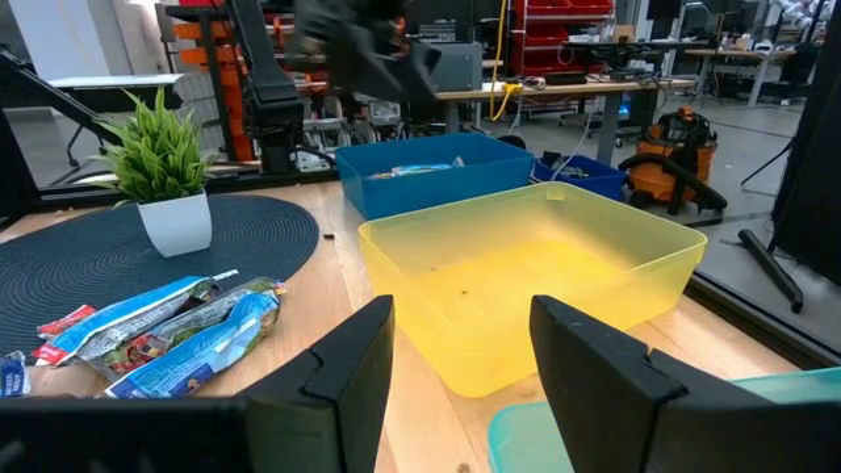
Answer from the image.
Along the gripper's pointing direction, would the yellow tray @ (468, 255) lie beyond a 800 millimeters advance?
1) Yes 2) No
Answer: 2
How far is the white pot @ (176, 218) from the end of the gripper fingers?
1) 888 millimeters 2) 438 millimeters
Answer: 2
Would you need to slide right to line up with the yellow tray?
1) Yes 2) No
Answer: 1
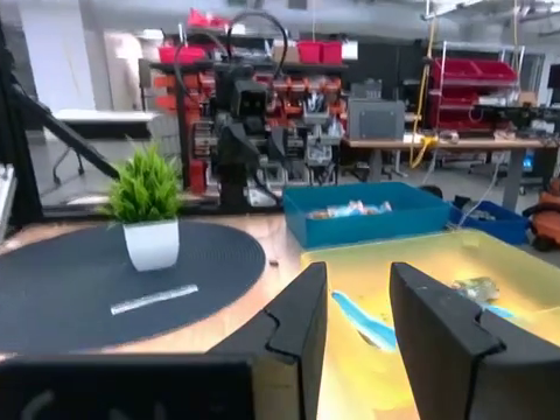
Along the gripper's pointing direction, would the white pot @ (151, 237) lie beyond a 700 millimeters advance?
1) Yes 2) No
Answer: 2
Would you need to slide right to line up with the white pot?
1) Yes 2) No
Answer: 2
